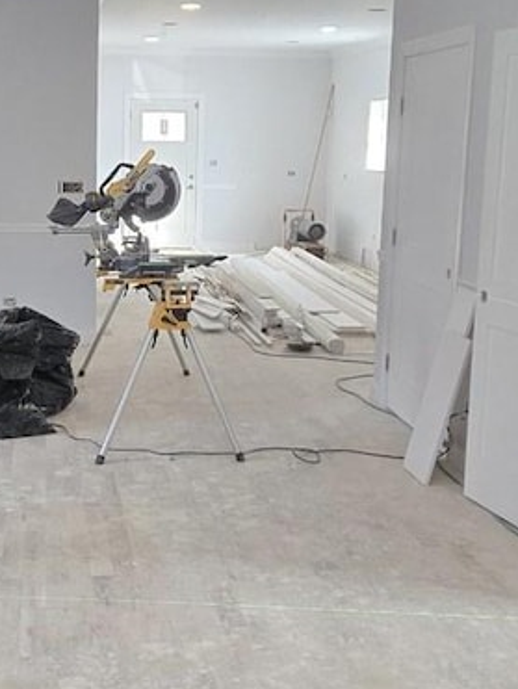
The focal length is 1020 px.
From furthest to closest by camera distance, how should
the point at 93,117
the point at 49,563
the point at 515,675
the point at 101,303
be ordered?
the point at 101,303 → the point at 93,117 → the point at 49,563 → the point at 515,675

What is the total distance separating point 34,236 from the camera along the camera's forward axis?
6.89 meters

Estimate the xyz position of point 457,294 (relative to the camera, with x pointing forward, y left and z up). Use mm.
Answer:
(4575, -865, 225)

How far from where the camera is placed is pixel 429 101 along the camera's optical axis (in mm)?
4982

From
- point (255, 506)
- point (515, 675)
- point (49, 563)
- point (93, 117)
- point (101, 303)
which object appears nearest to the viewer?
point (515, 675)

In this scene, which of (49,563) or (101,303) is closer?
(49,563)

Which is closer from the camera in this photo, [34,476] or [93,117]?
[34,476]

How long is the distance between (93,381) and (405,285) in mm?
1957

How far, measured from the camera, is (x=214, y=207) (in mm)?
11971

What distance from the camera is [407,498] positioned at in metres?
4.32

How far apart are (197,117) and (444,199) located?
24.2 feet

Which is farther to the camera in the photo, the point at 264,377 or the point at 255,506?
the point at 264,377

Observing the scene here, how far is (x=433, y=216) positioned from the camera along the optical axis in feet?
16.3

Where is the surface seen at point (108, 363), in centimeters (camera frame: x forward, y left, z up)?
(661, 99, -12)

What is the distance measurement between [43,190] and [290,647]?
15.0ft

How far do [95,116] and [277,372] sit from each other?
2112mm

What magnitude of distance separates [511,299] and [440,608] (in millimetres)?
1304

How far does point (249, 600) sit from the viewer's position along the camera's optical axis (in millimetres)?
3276

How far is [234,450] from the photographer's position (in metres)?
4.76

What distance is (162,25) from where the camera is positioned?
30.1 ft

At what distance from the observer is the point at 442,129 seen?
482 centimetres

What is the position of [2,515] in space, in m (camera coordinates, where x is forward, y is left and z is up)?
(3.89, 0.99, -0.66)

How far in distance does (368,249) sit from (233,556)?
7.62 meters
